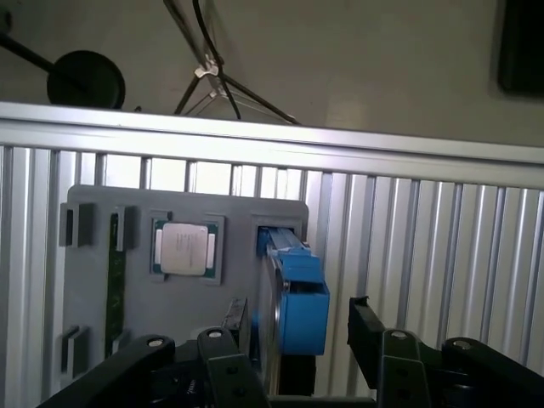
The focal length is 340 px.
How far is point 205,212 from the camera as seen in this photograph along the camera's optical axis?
28.7 cm

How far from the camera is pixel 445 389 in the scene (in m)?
0.105

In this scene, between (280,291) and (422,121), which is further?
(422,121)

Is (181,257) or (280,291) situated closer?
(280,291)

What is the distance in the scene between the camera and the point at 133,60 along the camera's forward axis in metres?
1.095

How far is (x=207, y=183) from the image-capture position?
29.3cm

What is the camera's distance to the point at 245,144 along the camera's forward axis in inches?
11.62

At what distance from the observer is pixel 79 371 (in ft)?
0.913

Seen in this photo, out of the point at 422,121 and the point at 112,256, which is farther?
the point at 422,121

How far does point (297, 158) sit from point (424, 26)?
3.631 feet

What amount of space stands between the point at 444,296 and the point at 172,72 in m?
1.067

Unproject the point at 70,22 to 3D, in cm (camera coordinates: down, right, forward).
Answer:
(-61.0, -65.6, 108.9)

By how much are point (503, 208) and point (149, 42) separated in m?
1.137

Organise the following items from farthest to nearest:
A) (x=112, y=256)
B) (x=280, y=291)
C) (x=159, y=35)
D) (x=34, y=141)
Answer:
(x=159, y=35)
(x=34, y=141)
(x=112, y=256)
(x=280, y=291)

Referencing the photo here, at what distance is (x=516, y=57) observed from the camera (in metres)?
1.067

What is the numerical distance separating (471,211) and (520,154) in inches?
2.69

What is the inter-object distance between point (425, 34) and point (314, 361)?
126.4 cm

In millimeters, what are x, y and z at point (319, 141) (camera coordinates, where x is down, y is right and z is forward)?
(-59, 42, 296)

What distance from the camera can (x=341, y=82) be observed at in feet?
3.621

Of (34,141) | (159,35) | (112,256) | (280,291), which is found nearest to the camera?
(280,291)

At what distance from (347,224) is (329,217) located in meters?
0.017

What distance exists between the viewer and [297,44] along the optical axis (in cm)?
109.5

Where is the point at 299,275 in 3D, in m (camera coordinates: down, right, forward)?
(0.030, 0.012, 0.150)
